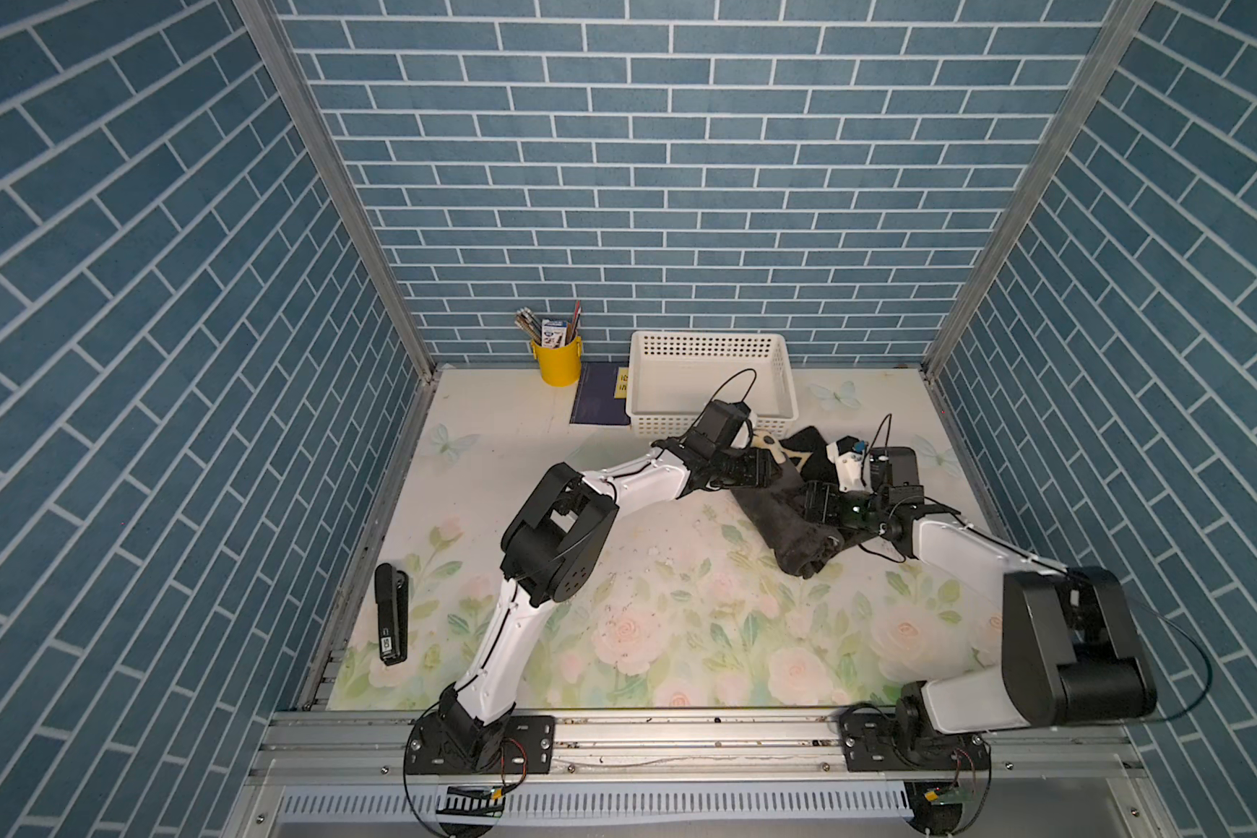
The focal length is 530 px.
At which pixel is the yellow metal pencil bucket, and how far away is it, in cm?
(559, 366), 116.5 cm
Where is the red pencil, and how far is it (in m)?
(577, 310), 1.129 m
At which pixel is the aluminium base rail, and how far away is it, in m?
(1040, 776), 0.730 m
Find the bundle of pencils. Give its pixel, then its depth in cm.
(524, 318), 107.4 cm
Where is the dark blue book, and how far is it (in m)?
(597, 378), 1.197 m
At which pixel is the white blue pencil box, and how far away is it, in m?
(554, 332), 1.072 m
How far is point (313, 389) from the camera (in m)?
0.859
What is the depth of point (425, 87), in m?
0.817
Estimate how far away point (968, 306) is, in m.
1.131
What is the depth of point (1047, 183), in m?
0.907
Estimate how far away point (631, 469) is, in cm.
66.7
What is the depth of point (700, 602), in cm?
88.8
